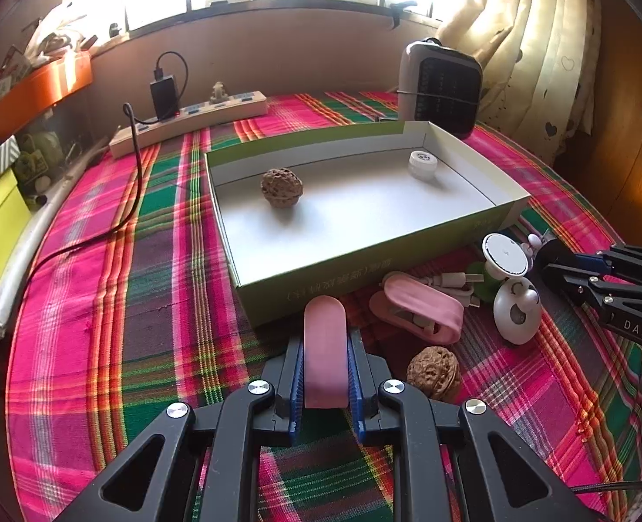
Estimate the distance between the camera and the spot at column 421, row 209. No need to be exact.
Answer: 8 in
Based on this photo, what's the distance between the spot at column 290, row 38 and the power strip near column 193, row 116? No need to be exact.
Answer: 12 in
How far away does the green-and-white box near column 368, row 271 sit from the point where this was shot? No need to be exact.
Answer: 5 in
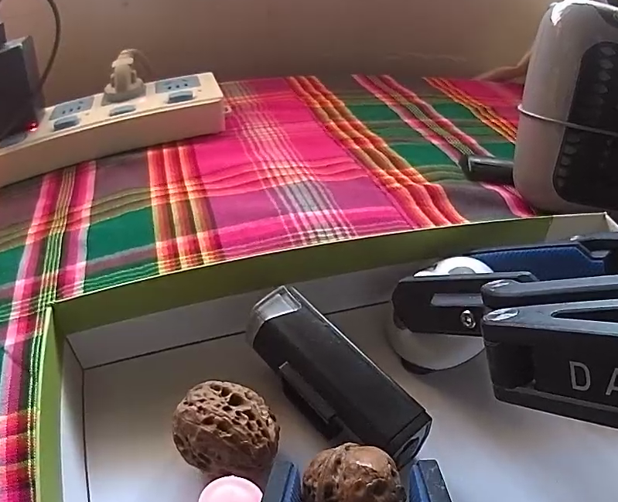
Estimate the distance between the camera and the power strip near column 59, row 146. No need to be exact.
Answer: 11 in
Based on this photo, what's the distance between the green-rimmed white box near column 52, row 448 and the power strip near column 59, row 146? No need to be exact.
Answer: 9 in
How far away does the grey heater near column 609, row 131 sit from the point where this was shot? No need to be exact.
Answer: 9 in
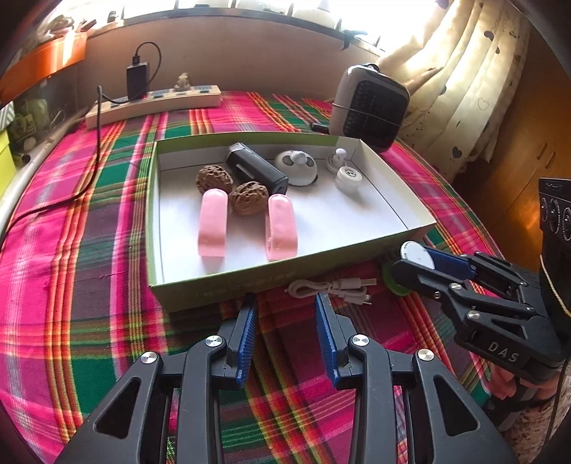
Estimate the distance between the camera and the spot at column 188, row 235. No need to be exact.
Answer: 6 in
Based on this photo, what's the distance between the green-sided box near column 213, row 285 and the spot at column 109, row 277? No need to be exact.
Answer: 3 in
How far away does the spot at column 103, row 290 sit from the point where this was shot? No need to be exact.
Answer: 4 in
